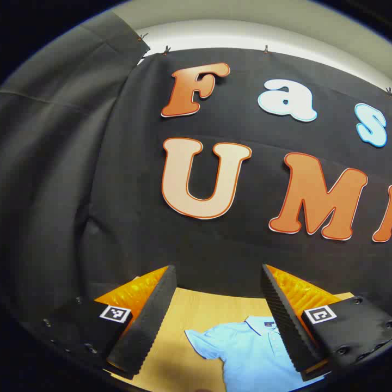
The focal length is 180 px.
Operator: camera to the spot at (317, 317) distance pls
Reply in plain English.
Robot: From the viewpoint of this photo, the spot at (317, 317) is 0.049 metres away.
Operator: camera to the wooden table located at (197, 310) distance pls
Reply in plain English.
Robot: From the viewpoint of this photo, the wooden table located at (197, 310) is 0.540 metres away.
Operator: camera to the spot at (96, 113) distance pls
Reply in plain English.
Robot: From the viewpoint of this photo, the spot at (96, 113) is 0.560 metres away.
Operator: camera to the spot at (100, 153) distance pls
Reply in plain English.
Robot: From the viewpoint of this photo, the spot at (100, 153) is 0.627 metres away.
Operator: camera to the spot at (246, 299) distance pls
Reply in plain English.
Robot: From the viewpoint of this photo, the spot at (246, 299) is 0.628 metres away.
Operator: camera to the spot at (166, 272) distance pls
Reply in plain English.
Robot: From the viewpoint of this photo, the spot at (166, 272) is 0.136 metres away.
